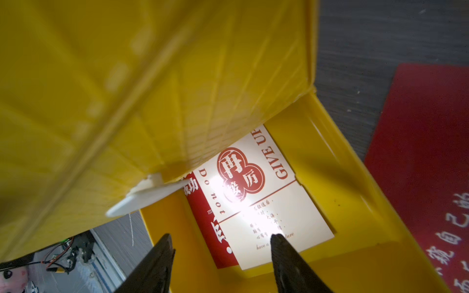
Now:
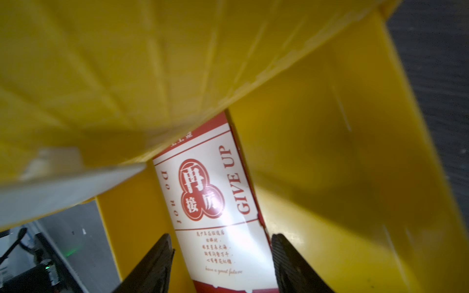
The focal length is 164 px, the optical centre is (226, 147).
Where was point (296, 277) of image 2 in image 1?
on the gripper
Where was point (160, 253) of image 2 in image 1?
on the gripper
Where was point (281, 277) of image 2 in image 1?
on the gripper
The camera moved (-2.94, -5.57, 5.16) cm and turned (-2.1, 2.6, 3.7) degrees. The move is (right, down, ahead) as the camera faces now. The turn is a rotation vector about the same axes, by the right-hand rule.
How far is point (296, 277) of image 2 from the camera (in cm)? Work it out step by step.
Same point in image 1: it moves with the camera, so can't triangulate
Depth by eye: about 6.7 cm
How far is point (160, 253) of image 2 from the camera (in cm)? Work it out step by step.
Same point in image 1: it moves with the camera, so can't triangulate
Depth by eye: about 7.9 cm
